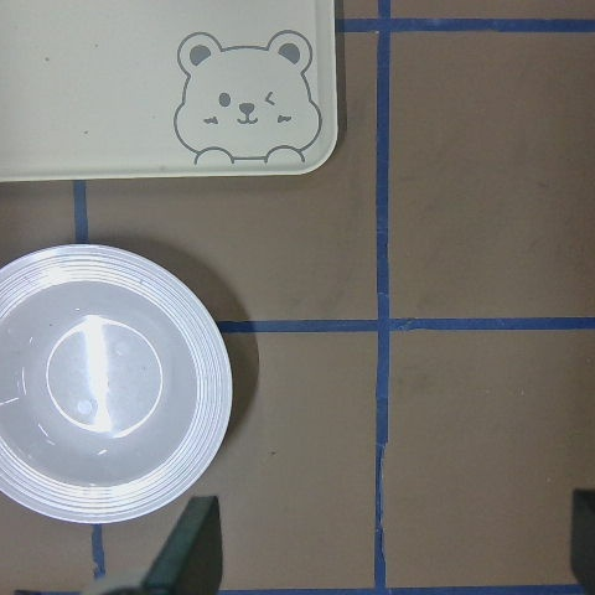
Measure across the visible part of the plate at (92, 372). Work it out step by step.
True size ≈ 22.3 cm
Opposite edges: (91, 246), (91, 522)
Apparent size = 522 − 246 = 276 px
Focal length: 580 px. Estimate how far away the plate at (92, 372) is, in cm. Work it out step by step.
Depth = focal length × true size ÷ apparent size = 580 × 22.3 ÷ 276 = 46.9 cm
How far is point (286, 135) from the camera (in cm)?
45.6
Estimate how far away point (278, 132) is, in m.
0.46
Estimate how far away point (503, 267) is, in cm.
47.5
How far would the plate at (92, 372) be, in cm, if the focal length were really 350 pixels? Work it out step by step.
Depth = focal length × true size ÷ apparent size = 350 × 22.3 ÷ 276 = 28.3 cm
